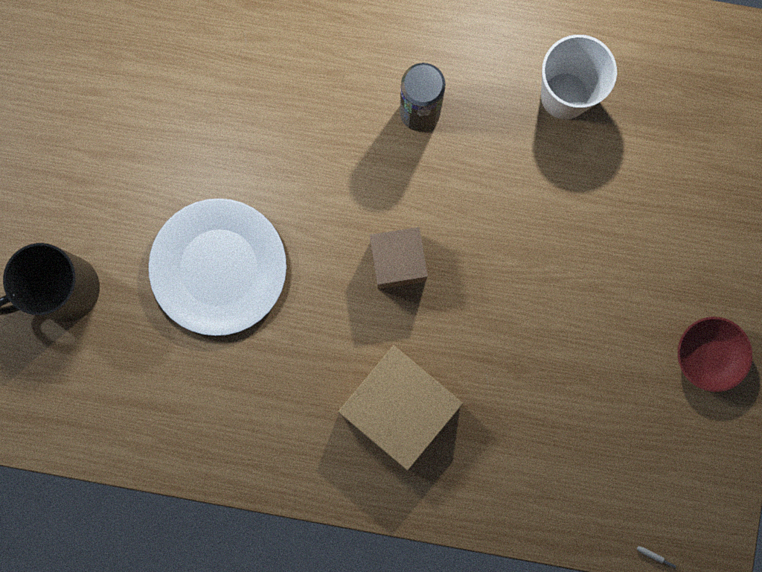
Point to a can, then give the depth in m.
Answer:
[421,96], 1.326 m

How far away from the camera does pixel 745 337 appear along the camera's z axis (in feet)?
4.603

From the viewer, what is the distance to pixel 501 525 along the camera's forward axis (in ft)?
4.616

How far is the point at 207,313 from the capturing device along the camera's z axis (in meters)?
1.427

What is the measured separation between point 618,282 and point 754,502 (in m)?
0.323

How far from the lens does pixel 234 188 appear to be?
1.452 meters

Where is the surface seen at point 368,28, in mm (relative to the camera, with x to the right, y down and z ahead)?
(-16, -338, 1473)

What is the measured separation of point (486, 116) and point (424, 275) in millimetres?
239

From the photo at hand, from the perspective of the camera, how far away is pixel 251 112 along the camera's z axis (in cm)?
146.2

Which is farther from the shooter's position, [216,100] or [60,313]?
[216,100]

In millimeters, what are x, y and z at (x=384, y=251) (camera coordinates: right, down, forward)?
(4, -43, 1380)

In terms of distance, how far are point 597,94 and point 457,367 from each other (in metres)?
0.386

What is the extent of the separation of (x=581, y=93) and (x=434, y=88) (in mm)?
238

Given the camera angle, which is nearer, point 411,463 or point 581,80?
point 411,463

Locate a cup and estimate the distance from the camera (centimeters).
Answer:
[576, 76], 146.0 centimeters

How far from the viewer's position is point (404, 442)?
4.492 ft

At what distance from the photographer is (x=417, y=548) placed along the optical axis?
218.2cm

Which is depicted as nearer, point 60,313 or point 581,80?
point 60,313

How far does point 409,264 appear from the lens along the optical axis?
1378mm
